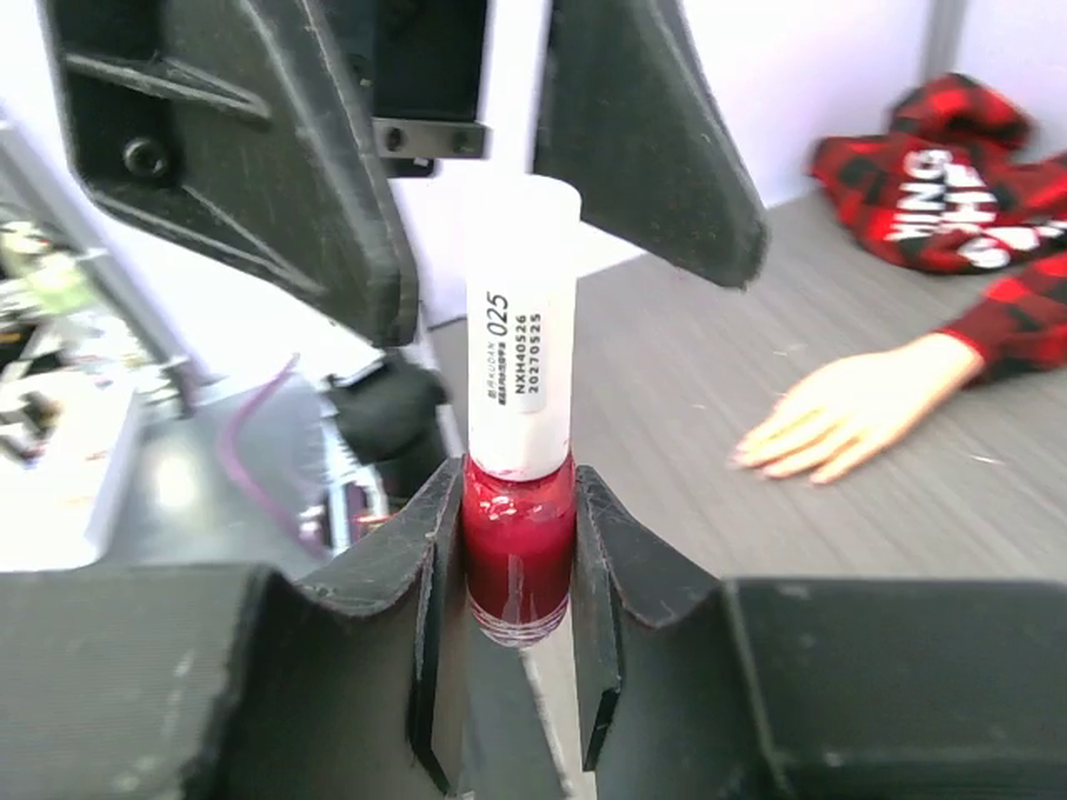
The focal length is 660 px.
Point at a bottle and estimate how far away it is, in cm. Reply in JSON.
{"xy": [520, 504], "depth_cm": 10.6}
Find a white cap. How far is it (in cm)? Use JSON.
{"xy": [520, 224], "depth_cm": 8.2}
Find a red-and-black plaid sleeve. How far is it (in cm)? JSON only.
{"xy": [1017, 325], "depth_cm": 50.9}
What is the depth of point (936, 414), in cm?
52.6
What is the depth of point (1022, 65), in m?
0.73
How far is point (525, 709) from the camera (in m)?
0.43
